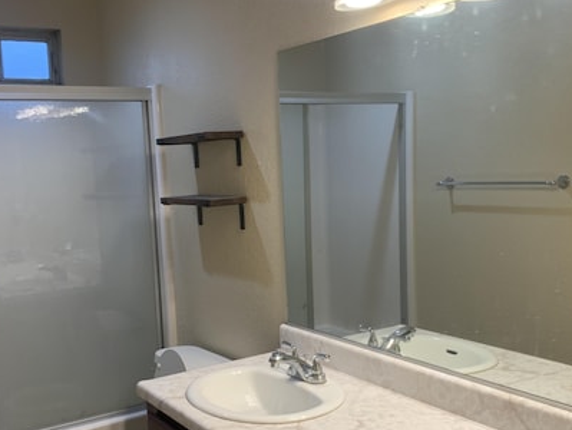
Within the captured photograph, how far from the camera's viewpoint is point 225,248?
8.72 feet

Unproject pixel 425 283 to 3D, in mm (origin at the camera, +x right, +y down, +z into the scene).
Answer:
(387, 191, 1824)

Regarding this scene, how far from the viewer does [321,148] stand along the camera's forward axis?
2.17 metres

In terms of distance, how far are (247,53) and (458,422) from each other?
148 centimetres

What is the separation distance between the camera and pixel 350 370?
2012 mm

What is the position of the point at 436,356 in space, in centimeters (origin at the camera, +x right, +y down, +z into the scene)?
(41, 39, 178)

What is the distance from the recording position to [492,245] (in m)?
1.64

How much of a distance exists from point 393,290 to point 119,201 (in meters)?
1.68

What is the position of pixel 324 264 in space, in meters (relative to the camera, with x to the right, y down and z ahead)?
(0.13, 0.17, 2.19)

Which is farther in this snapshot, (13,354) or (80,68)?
(80,68)

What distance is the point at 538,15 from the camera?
1488mm

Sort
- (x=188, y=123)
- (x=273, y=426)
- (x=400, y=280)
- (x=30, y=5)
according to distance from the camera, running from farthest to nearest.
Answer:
(x=30, y=5)
(x=188, y=123)
(x=400, y=280)
(x=273, y=426)

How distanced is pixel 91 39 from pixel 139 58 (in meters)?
0.58

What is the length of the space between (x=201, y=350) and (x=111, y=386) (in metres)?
0.68

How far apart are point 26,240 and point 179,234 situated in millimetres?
699

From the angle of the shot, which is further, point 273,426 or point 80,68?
point 80,68

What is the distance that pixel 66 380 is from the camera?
3030mm

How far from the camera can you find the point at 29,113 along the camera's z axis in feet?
9.57

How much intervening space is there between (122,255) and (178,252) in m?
0.31

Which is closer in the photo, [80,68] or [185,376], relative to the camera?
[185,376]

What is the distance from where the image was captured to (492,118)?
63.6 inches

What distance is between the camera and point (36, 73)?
3.61m

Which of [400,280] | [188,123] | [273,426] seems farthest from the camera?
[188,123]
